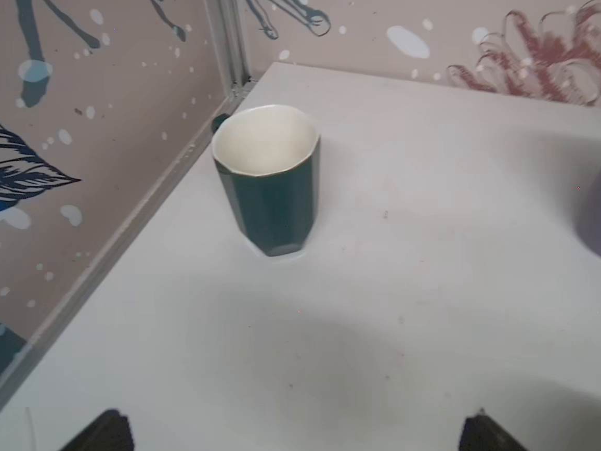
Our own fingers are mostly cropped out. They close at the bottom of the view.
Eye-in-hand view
how far is the dark green mug at x=268, y=184 off the gripper centerline, left or right? Reply in plain English.
=> For the dark green mug at x=268, y=184: 23 mm to the left.
